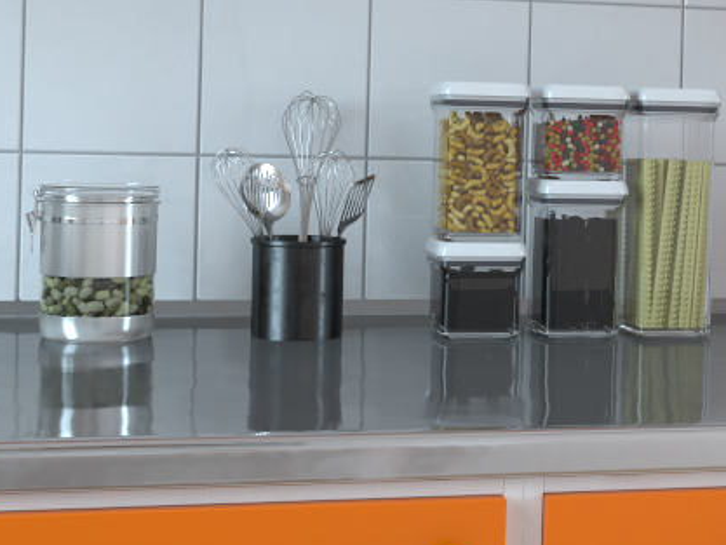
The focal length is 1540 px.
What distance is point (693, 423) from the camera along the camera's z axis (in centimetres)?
114

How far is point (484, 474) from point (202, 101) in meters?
0.74

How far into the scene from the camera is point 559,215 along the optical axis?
1.57 m

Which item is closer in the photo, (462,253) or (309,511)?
(309,511)

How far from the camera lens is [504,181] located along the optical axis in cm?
156

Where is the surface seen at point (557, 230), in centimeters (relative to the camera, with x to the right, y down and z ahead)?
(20, -4, 157)

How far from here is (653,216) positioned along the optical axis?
159cm

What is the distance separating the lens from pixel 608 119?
157 cm

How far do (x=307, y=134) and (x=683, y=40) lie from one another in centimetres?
46

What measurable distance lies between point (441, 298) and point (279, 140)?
29 centimetres

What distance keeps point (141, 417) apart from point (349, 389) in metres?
0.19

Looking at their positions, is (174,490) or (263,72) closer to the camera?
(174,490)

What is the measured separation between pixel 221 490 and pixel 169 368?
0.29 m

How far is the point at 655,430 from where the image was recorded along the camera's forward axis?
1.12m

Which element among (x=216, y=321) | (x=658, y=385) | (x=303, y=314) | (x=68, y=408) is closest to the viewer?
(x=68, y=408)

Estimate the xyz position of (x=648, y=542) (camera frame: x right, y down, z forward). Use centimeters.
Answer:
(21, 20, 113)

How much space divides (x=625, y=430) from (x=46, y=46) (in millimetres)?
857

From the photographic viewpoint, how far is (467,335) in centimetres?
157

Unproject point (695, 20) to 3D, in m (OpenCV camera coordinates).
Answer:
(0.39, -0.30, 1.79)

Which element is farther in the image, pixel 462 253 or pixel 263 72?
pixel 263 72

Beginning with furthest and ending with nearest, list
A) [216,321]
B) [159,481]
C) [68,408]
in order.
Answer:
[216,321] → [68,408] → [159,481]

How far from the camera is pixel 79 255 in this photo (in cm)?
151

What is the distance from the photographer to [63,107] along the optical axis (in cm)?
170
